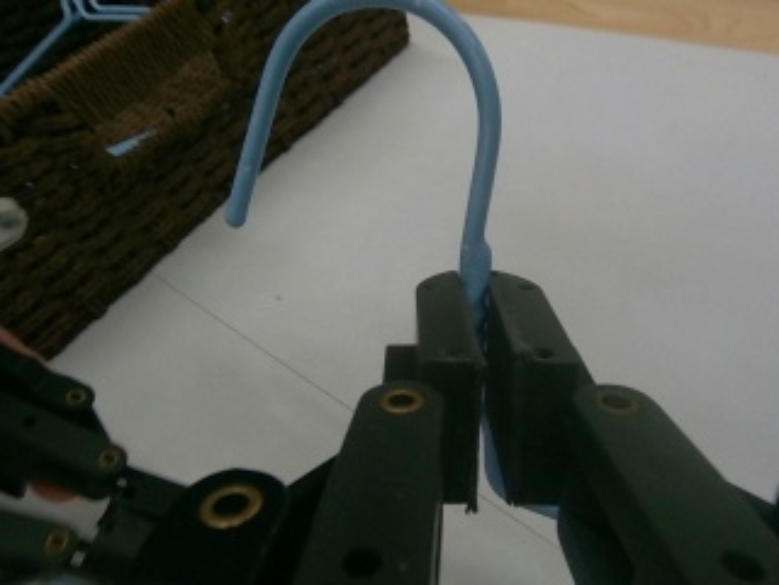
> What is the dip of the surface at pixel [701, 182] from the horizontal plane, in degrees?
0 degrees
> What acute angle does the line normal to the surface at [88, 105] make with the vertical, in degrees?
90 degrees
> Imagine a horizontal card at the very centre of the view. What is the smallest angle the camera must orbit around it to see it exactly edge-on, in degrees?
50 degrees
